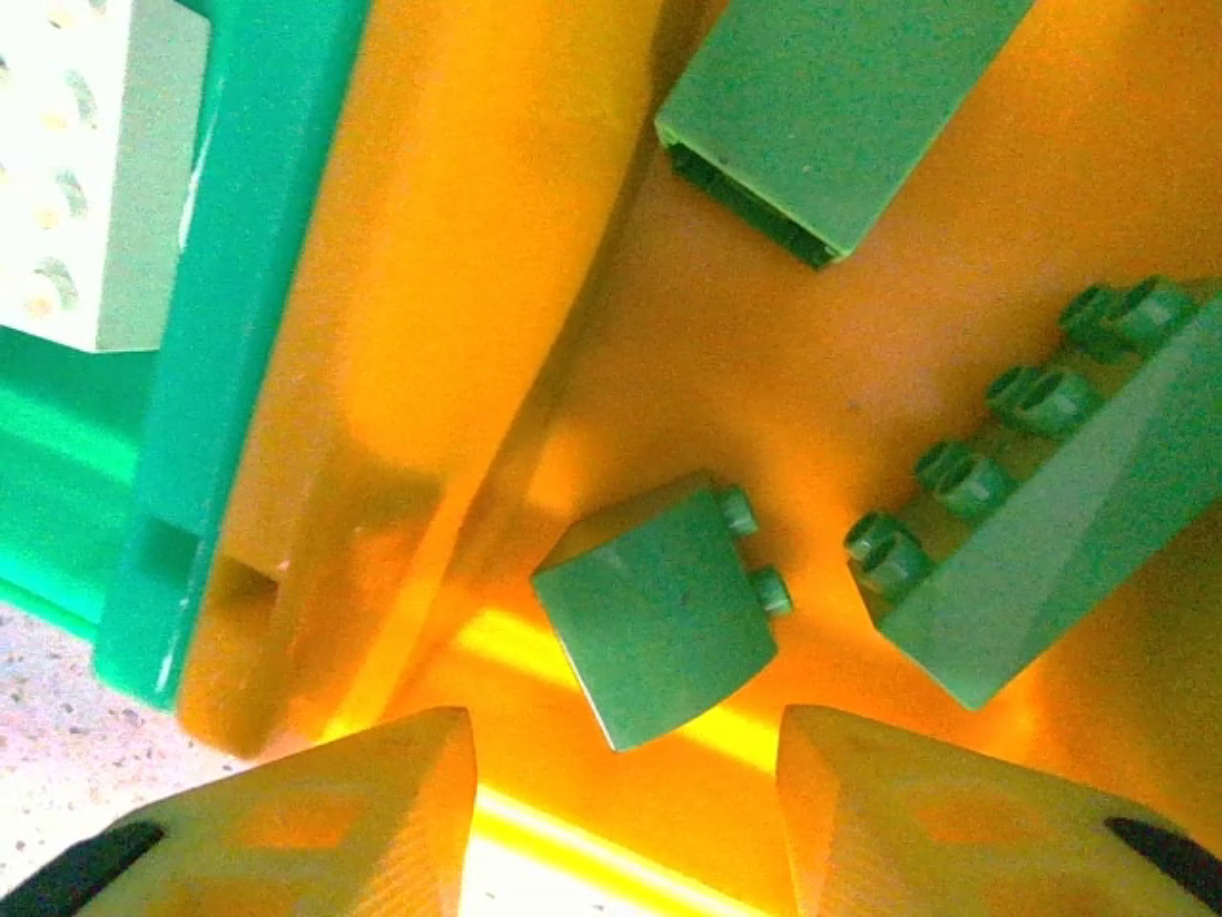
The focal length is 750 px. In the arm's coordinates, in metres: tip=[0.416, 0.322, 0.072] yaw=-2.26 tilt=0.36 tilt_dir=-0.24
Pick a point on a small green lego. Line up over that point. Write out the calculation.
Small green lego: at (659, 608)
Going straight down, the gripper lands at: (646, 675)
Error right in the picture ≈ 0.002 m
Error up in the picture ≈ 0.010 m
Picture right, in the arm's axes = (cos(yaw), sin(yaw)) = (cos(-2.26), sin(-2.26)) = (-0.636, -0.772)
Picture up, in the arm's axes = (-sin(yaw), cos(yaw)) = (0.772, -0.636)
Move = error right × picture right + error up × picture up = 0.002 × (-0.636, -0.772) + 0.010 × (0.772, -0.636) = (0.006, -0.008) m
Target = tip + move = (0.416, 0.322) + (0.006, -0.008) = (0.422, 0.314) m
Distance to move = √(0.006² + (-0.008)²) = 0.010 m
Lined up before the move (within 0.02 m)? 0.010 < 0.02, so yes
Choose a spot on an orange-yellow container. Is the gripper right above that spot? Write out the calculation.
Orange-yellow container: at (478, 230)
Going straight down, the gripper lands at: (646, 675)
Error right in the picture ≈ -0.013 m
Error up in the picture ≈ 0.060 m
Picture right, in the arm's axes = (cos(yaw), sin(yaw)) = (cos(-2.26), sin(-2.26)) = (-0.636, -0.772)
Picture up, in the arm's axes = (-sin(yaw), cos(yaw)) = (0.772, -0.636)
Move = error right × picture right + error up × picture up = -0.013 × (-0.636, -0.772) + 0.060 × (0.772, -0.636) = (0.055, -0.028) m
Target = tip + move = (0.416, 0.322) + (0.055, -0.028) = (0.471, 0.294) m
Distance to move = √(0.055² + (-0.028)²) = 0.062 m
Lined up (within 0.02 m)? 0.062 ≥ 0.02, so no
